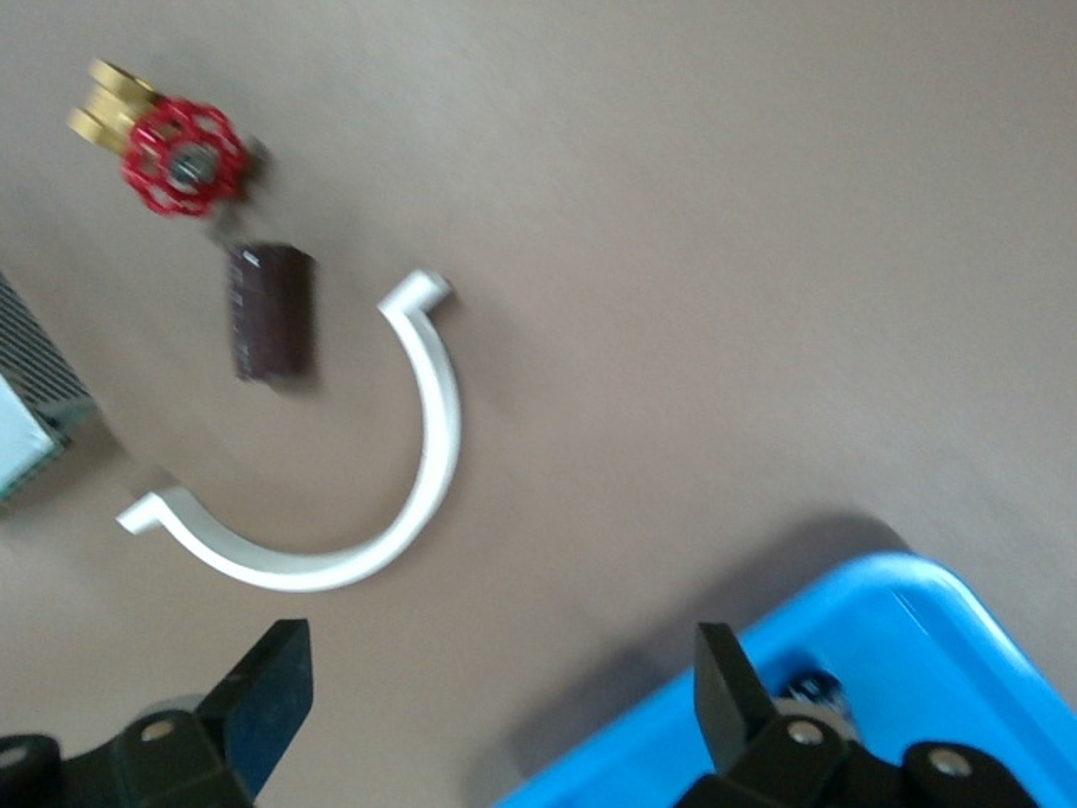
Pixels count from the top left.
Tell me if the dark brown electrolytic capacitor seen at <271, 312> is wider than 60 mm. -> No.
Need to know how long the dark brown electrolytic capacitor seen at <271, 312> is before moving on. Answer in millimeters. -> Roughly 63 mm.
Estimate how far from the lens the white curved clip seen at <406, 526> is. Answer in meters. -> Roughly 0.298 m.
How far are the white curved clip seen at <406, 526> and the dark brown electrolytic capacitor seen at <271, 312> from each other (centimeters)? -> Roughly 11.4 cm.
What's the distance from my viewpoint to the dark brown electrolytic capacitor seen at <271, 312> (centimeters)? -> Roughly 29.2 cm.
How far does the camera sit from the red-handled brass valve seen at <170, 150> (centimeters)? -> Roughly 26.5 cm.
